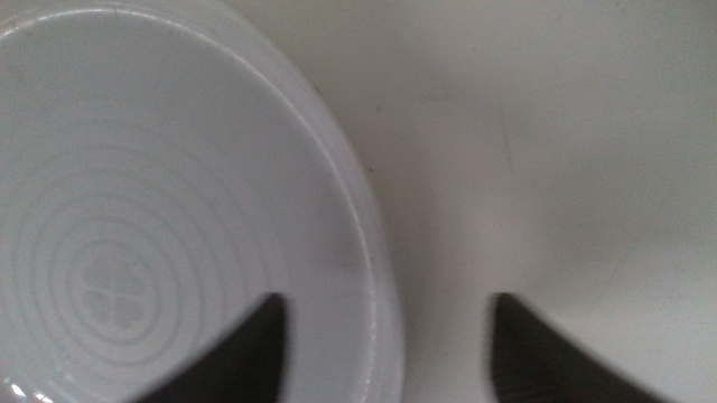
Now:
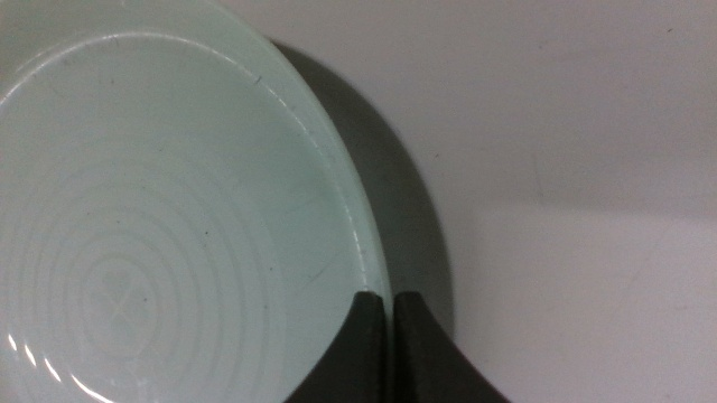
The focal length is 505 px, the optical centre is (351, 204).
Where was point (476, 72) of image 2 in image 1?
out of view
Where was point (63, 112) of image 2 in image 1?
out of view
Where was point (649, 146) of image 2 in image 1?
[637, 80]
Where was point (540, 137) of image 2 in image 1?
[501, 72]
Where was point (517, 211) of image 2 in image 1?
[471, 169]
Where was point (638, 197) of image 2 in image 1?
[620, 148]
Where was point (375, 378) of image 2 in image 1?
on the gripper
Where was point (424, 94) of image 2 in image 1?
[354, 19]
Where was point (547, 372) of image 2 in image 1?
hidden
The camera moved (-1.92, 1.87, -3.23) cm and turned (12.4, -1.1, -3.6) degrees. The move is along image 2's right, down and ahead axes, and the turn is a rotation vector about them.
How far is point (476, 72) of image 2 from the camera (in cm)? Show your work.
Same point in image 1: out of view, so can't triangulate
Estimated depth ≈ 16.9 cm
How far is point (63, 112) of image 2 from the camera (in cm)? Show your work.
Same point in image 1: out of view, so can't triangulate
Estimated depth ≈ 16.9 cm
